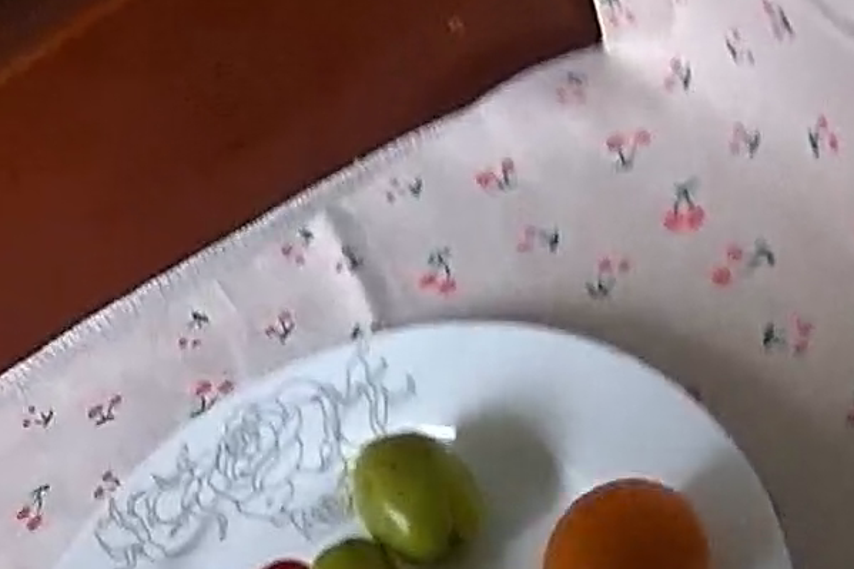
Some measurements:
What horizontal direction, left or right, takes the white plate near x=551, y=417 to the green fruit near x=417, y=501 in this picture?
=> left
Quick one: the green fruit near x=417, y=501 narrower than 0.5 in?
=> no
